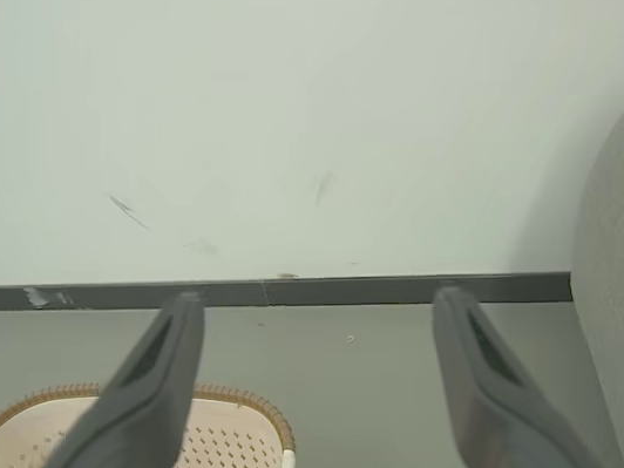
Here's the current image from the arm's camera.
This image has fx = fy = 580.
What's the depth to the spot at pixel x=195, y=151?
25.2 inches

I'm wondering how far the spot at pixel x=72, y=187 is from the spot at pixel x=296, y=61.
12.7 inches

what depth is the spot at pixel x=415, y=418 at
23.9 inches

